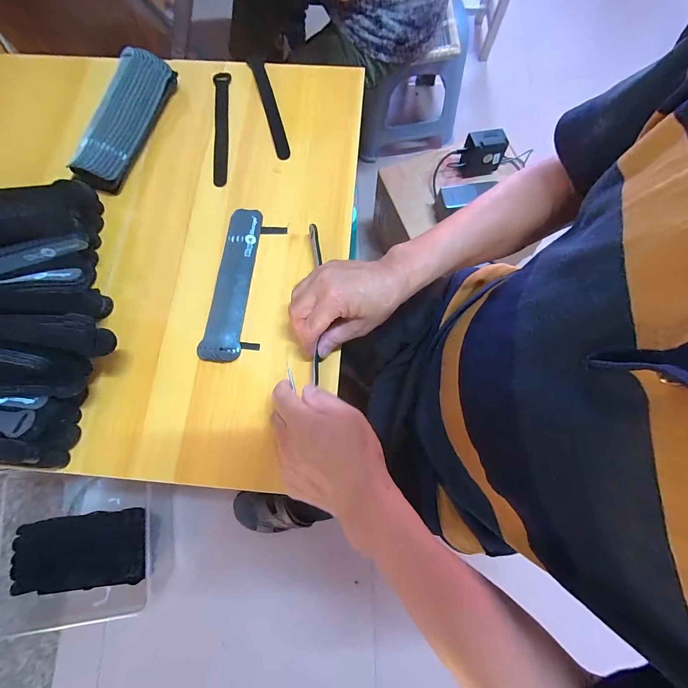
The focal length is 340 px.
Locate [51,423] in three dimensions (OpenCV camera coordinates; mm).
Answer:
(-298, 80, 342)

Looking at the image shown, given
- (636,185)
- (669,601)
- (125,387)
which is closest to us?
(669,601)

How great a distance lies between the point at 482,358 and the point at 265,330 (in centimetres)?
24.3

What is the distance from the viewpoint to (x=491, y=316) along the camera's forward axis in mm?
329

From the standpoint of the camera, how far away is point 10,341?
1.098 ft

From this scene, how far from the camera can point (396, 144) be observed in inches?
39.94

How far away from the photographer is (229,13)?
4.040 feet

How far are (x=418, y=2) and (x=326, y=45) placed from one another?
184 mm

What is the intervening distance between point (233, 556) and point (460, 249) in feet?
2.860

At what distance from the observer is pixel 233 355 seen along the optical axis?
393 millimetres

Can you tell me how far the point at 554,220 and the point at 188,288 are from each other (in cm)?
43.6

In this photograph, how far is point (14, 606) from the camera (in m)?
0.760

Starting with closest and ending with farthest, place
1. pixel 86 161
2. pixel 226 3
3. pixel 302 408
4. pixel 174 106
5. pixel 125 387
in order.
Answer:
pixel 302 408 < pixel 125 387 < pixel 86 161 < pixel 174 106 < pixel 226 3

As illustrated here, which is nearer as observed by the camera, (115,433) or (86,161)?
(115,433)

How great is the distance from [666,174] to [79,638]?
1.177m

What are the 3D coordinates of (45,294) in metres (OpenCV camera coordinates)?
(-0.325, -0.054, 0.366)

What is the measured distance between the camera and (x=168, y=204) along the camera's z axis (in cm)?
48.2

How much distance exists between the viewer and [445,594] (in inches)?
10.13

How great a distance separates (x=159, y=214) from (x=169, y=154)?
3.37 inches

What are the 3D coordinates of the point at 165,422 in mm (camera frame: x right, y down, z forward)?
(-197, 87, 371)

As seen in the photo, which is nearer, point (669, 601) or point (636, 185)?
point (669, 601)

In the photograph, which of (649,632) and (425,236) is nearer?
(649,632)

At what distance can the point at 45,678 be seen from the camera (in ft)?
2.393
